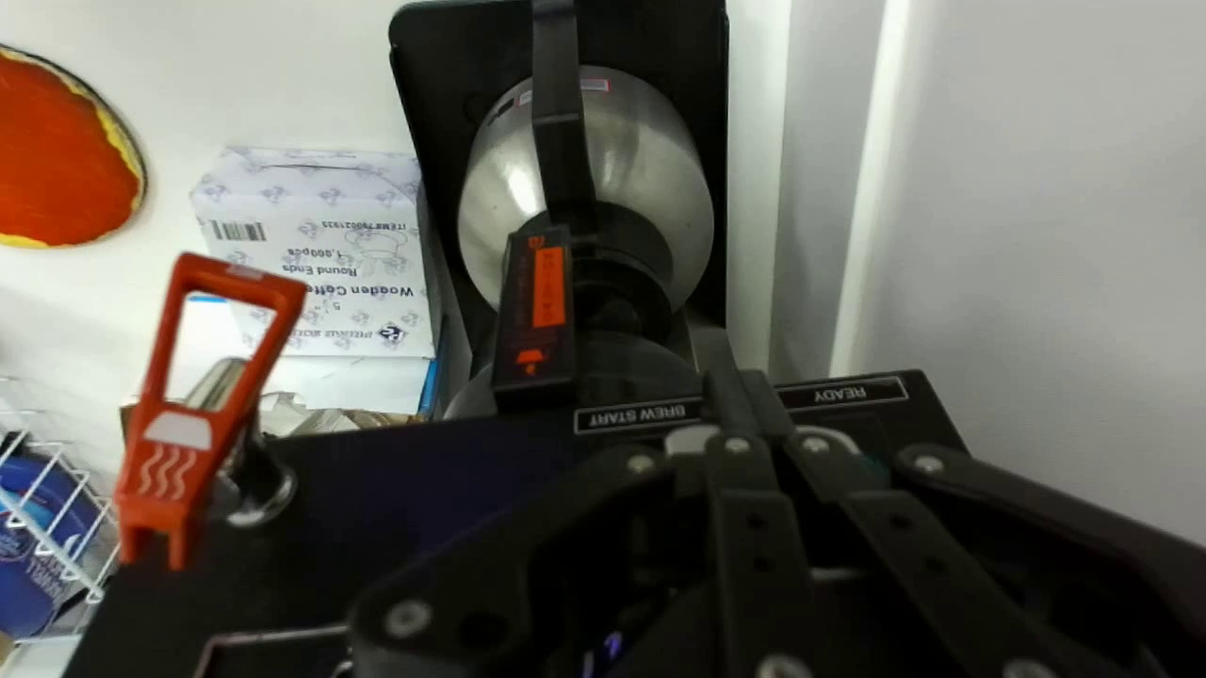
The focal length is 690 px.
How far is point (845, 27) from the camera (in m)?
0.370
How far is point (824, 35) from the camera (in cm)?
40.1
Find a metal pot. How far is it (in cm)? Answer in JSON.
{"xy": [632, 140], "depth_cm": 41.7}
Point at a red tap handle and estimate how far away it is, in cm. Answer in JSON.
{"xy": [203, 396], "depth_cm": 14.8}
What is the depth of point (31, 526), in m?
0.634
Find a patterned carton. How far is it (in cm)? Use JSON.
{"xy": [321, 254], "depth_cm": 48.5}
